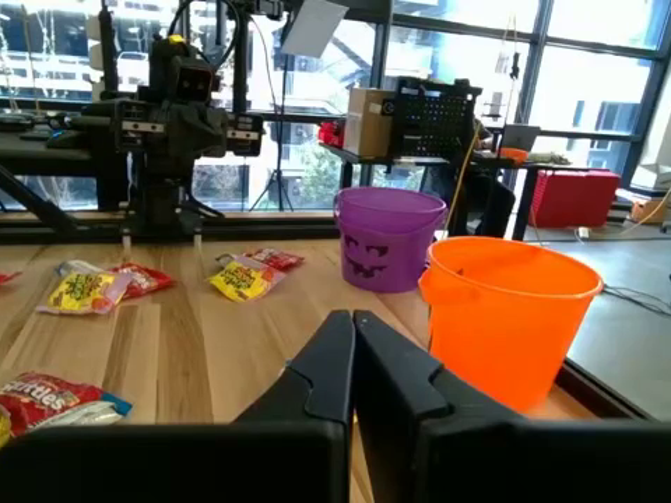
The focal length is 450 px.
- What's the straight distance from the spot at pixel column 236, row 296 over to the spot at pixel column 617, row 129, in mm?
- around 5030 millimeters
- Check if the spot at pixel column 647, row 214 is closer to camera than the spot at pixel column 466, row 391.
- no
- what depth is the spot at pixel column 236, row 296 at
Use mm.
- around 551 millimeters
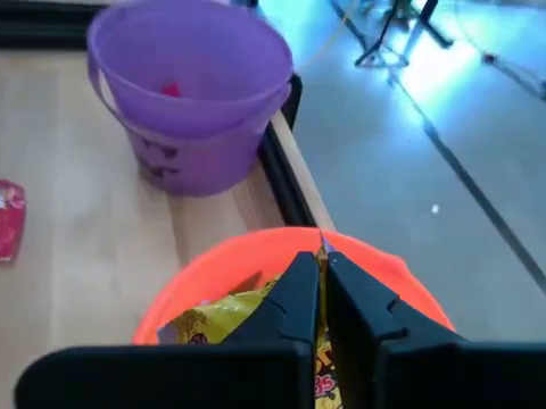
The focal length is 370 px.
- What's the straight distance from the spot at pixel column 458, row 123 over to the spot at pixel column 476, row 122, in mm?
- around 120 millimeters
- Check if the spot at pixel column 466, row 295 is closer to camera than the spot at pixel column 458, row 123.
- yes
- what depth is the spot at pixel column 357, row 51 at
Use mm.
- around 2299 millimeters
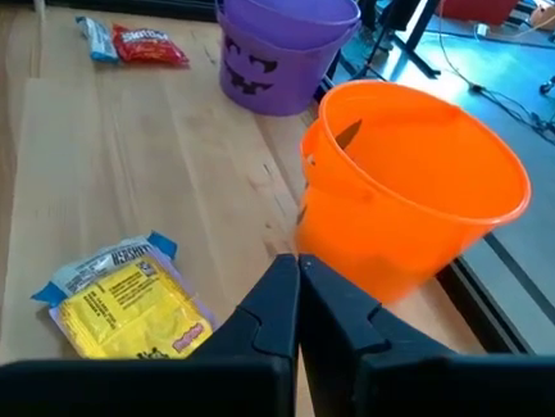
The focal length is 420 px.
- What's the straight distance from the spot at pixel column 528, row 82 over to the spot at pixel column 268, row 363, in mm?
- around 3888 millimeters
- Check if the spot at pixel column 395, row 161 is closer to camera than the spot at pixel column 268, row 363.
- no
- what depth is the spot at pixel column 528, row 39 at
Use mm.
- around 4001 millimeters
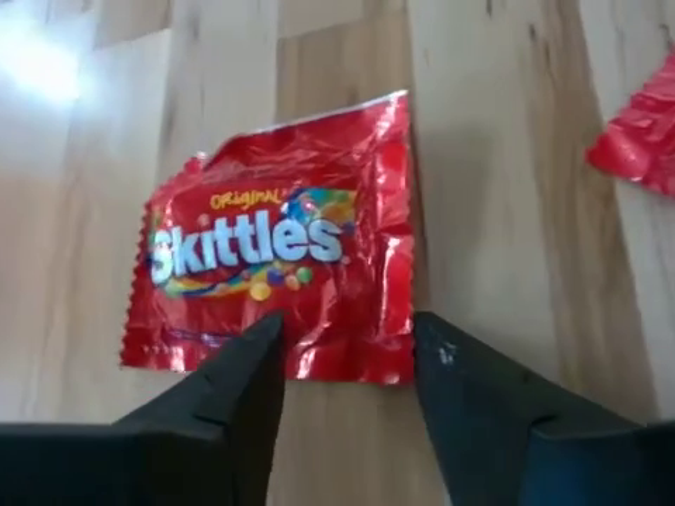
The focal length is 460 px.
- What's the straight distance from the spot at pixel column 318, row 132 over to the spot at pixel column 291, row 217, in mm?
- around 28 millimeters
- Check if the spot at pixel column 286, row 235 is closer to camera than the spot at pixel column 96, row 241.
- yes
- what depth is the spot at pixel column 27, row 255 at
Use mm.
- around 157 millimeters
